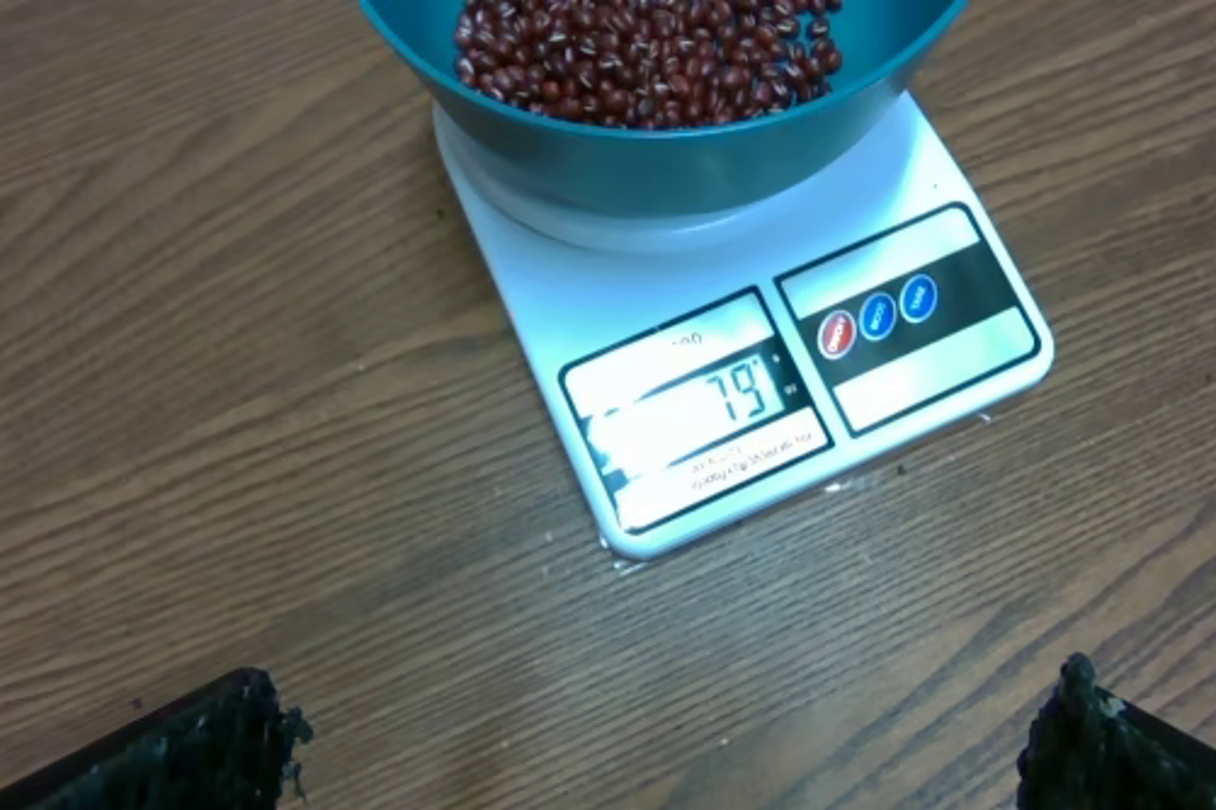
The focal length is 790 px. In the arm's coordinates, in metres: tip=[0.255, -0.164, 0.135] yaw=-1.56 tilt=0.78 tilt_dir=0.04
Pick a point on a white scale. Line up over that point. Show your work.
White scale: pixel (763, 338)
Where the gripper would land: (681, 708)
Gap right in the image ≈ 0.024 m
Gap up in the image ≈ 0.108 m
Image right, in the arm's axes = (cos(yaw), sin(yaw)) = (cos(-1.56), sin(-1.56)) = (0.011, -1.000)
Image up, in the arm's axes = (-sin(yaw), cos(yaw)) = (1.000, 0.011)
Move = gap right × image right + gap up × image up = 0.024 × (0.011, -1.000) + 0.108 × (1.000, 0.011) = (0.108, -0.023) m
New position = tip + move = (0.255, -0.164) + (0.108, -0.023) = (0.363, -0.187) m
Length of the move = √(0.108² + (-0.023)²) = 0.110 m
Lined up to begin with (within 0.02 m)? 0.110 ≥ 0.02, so no
